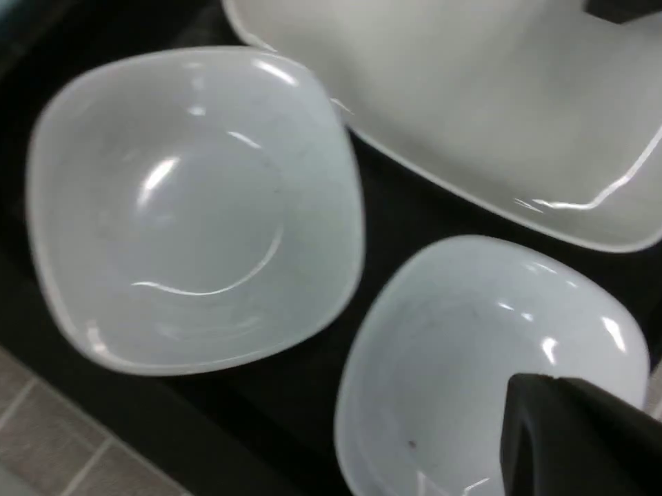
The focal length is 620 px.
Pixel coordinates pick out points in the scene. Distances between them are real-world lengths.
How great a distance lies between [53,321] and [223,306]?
0.209 ft

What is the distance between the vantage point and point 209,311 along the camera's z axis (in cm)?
25.2

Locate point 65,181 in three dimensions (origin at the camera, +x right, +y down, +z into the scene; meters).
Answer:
(-0.101, -0.025, 0.236)

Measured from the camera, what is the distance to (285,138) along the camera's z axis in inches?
10.25

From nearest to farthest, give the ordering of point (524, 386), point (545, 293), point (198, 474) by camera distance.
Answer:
point (524, 386) → point (198, 474) → point (545, 293)

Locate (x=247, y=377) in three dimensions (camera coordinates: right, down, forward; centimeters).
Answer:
(-3.6, 5.5, 26.4)

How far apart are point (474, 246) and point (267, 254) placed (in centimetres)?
8.7

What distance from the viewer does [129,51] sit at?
0.270 meters

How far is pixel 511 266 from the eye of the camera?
10.51 inches

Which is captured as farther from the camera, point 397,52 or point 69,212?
point 397,52

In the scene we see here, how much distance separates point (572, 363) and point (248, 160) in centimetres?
16.8

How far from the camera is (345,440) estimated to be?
244mm

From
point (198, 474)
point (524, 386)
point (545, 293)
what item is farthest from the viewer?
point (545, 293)

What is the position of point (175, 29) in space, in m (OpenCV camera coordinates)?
(-0.068, -0.096, 0.274)

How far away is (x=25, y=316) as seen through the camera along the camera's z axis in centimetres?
22.7

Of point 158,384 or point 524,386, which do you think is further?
point 158,384

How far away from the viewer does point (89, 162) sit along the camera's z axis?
0.241 metres

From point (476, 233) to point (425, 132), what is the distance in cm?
5.2

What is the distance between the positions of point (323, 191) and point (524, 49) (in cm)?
12.5

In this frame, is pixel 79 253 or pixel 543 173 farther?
pixel 543 173

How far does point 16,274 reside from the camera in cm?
23.1

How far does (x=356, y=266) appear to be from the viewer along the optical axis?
0.244 metres

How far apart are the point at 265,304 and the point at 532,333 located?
12.1 centimetres
